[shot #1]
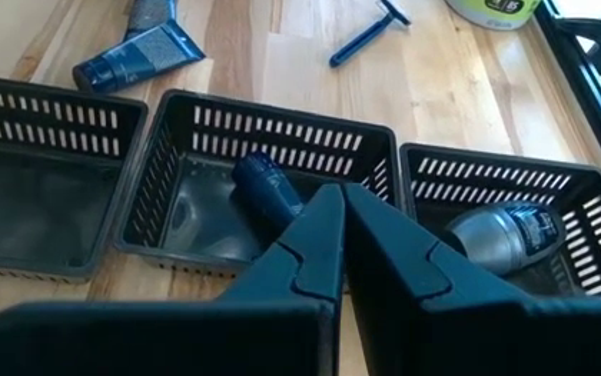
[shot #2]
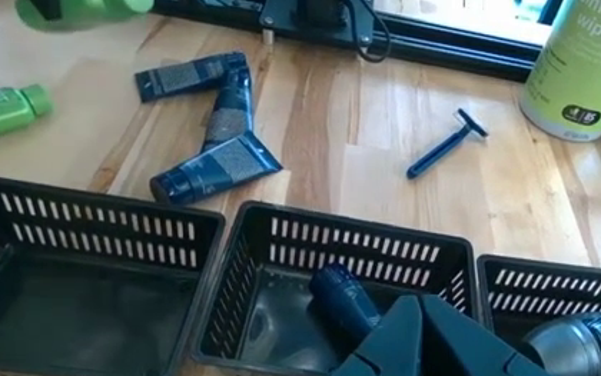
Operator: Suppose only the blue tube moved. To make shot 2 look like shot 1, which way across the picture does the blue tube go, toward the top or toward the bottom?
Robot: toward the top
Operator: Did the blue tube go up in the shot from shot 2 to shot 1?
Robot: yes
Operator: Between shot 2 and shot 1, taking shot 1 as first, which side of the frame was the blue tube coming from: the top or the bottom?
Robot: the top
